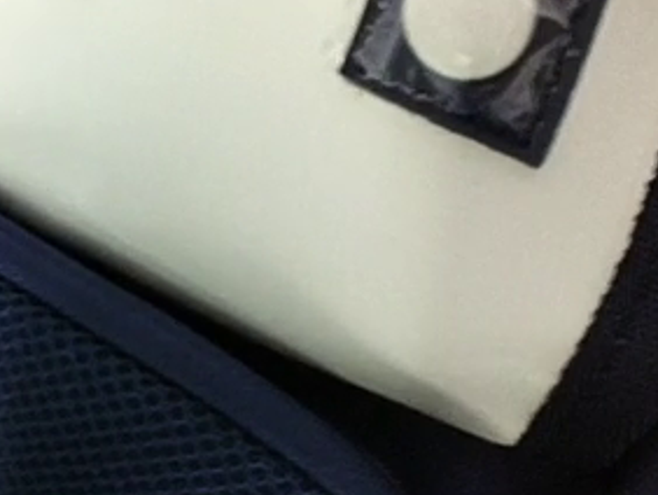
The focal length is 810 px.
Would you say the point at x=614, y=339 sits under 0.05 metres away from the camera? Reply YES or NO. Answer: NO
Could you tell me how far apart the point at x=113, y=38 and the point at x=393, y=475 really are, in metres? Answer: 0.061 metres
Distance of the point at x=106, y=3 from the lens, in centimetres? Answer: 9.1 centimetres
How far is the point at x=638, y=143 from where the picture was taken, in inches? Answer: 3.1 inches
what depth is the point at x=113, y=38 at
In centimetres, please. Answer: 9.2 centimetres
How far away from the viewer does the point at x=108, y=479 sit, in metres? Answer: 0.089 metres
